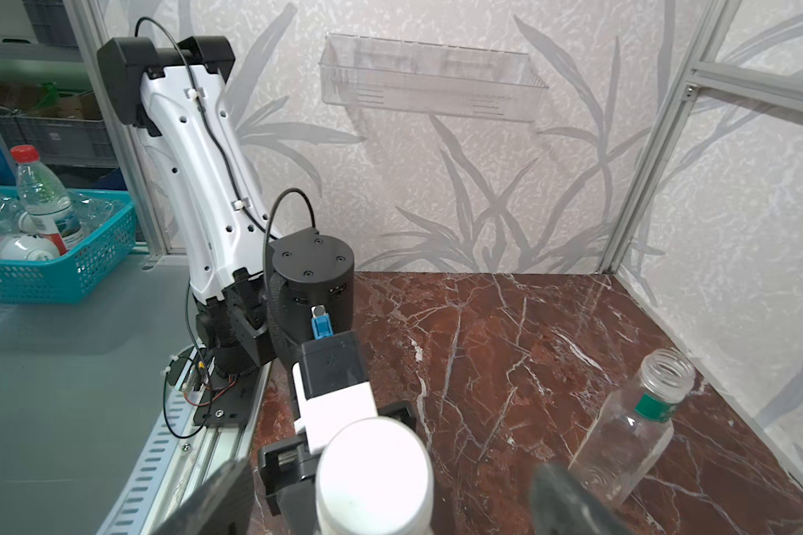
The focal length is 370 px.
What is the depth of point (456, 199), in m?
0.787
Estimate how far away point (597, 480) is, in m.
0.417
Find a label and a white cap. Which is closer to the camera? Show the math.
Label: pixel (655, 410), depth ≈ 35.0 cm
White cap: pixel (373, 466), depth ≈ 12.3 cm
Compare the depths: 12.3 < 35.0
Answer: white cap
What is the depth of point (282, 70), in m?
0.650
